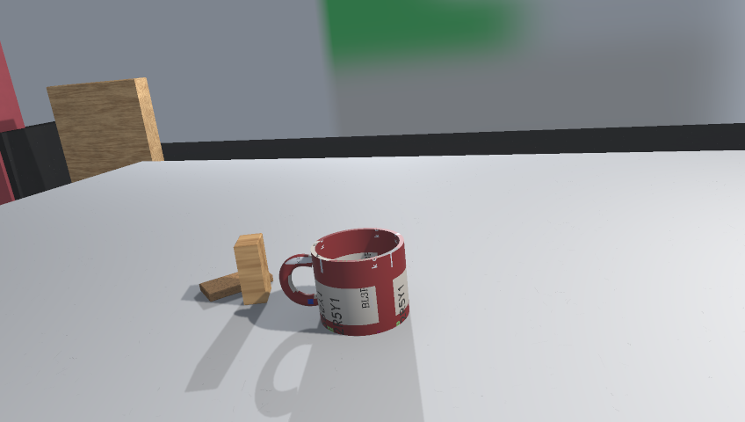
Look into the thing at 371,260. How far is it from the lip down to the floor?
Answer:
~0.06 m
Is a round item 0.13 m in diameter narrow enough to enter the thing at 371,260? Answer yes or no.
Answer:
no
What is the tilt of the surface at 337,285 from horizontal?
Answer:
~90 deg
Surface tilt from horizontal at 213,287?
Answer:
~1 deg
